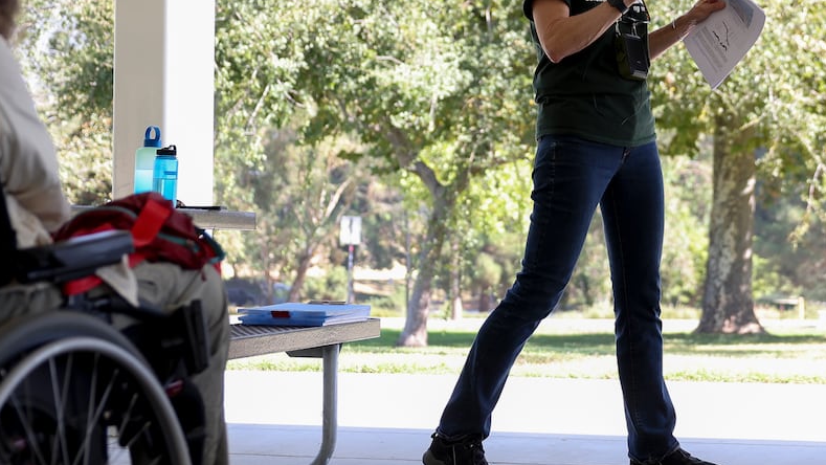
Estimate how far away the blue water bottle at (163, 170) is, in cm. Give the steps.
Edges: (173, 145), (171, 201)
Physical size ~ 16.0 cm
Size in the image = sqrt((173 - 171)**2 + (201 - 145)**2) = 56 px
Focal length ~ 1650 px
Distance from the camera = focal length * physical size / size in the image = 1650 * 16.0 / 56 = 471.4 cm
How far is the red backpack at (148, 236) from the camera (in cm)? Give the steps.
Edges: (53, 236), (219, 246)
Physical size ~ 24.6 cm
Size in the image = sqrt((219 - 53)**2 + (246 - 236)**2) = 166 px
Distance from the camera = focal length * physical size / size in the image = 1650 * 24.6 / 166 = 244.5 cm
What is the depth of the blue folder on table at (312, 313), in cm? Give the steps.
Edges: (240, 315), (370, 315)
Physical size ~ 33.7 cm
Size in the image = 370 - 240 = 130 px
Distance from the camera = focal length * physical size / size in the image = 1650 * 33.7 / 130 = 427.7 cm
